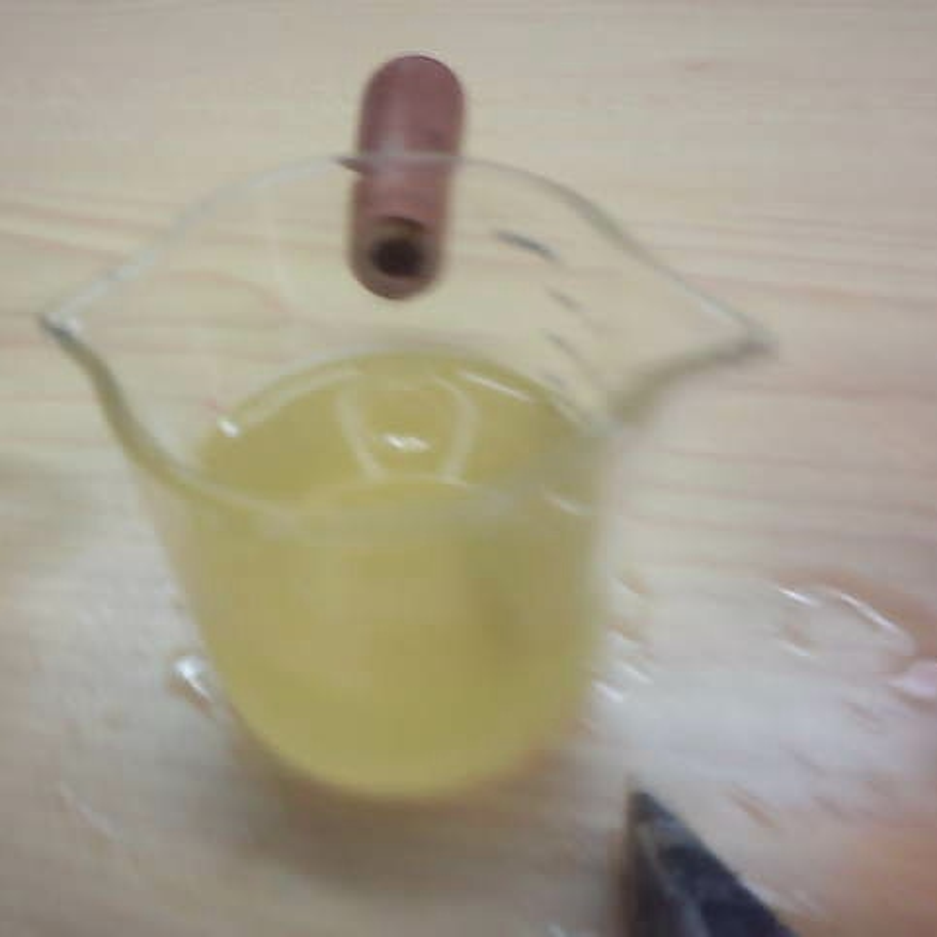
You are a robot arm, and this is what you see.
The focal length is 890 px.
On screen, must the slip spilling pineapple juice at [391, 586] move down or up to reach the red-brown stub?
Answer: Up.
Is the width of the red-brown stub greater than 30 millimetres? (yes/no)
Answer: No.
